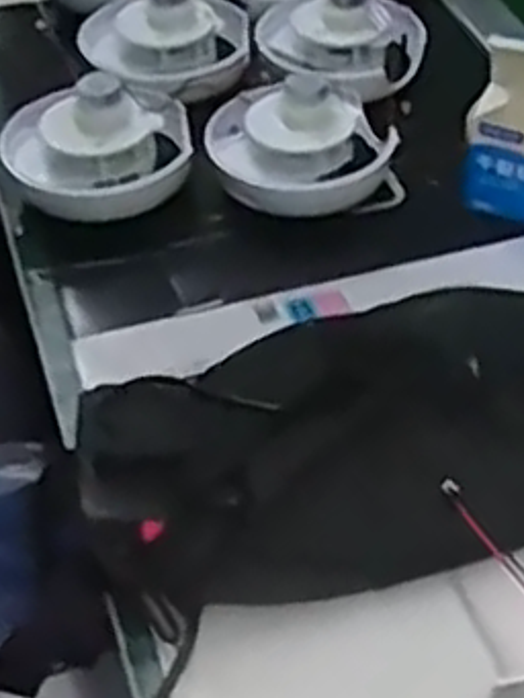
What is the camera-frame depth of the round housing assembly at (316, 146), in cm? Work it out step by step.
Opposite edges: (204, 143), (400, 143)
Actual span across the line of sight: about 11.7 cm
Apparent span = 400 - 204 = 196 px
Focal length: about 1250 px
Depth = focal length * actual span / apparent span = 1250 * 11.7 / 196 = 74.6 cm
